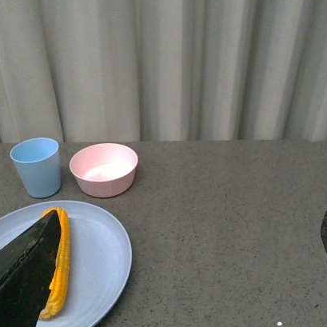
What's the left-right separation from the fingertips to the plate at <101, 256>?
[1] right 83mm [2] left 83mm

2

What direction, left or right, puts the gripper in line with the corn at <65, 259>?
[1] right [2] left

2

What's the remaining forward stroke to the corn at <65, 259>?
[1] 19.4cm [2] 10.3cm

1

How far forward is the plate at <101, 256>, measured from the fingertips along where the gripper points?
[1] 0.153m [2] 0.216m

2

